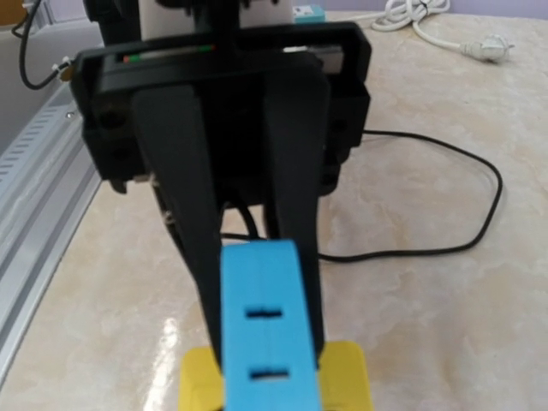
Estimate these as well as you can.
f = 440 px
Operator: Need depth of pixel column 236, row 378 from the camera. Give it in m.
Robot: Roughly 0.078 metres.
Operator: Need depth of pixel column 515, row 19 from the camera. Give it in m.
Robot: Roughly 0.578 metres.
Operator: Need depth of pixel column 85, row 20 from the camera. Give it in m.
Robot: Roughly 0.676 metres.
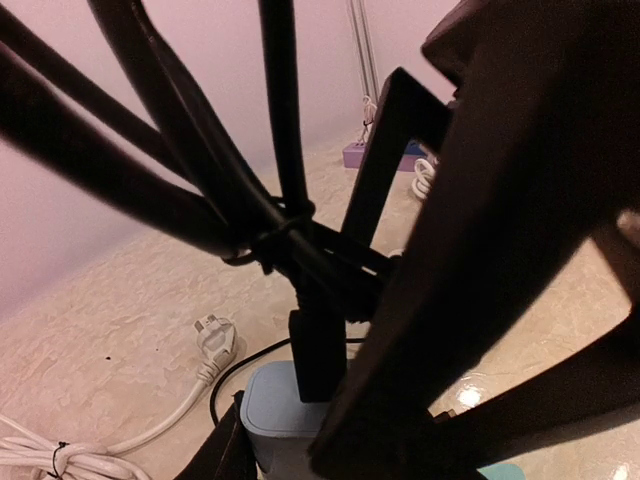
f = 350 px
Operator: Need depth of pixel column 271, row 428 from the camera. Give it in m.
Robot: Roughly 0.078 metres.
Operator: Need depth of pixel column 280, row 260 from the camera. Give it in m.
Robot: Roughly 0.068 metres.
Operator: Need depth of pixel column 31, row 382 from the camera. Give it in m.
Robot: Roughly 0.275 metres.
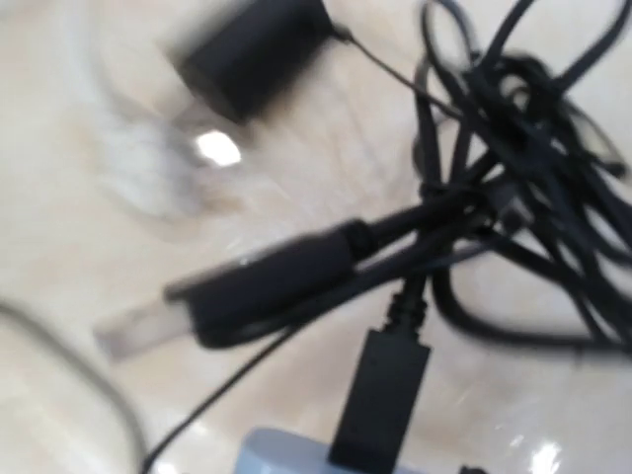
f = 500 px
Operator: Need depth of pixel column 479, row 305 from the camera. Give it in m.
Robot: Roughly 0.174 metres.
Operator: Need depth of pixel column 46, row 120 from the camera. Give it in m.
Robot: Roughly 0.182 metres.
Operator: Need depth of pixel column 114, row 211 from the camera. Give it in m.
Robot: Roughly 0.176 metres.
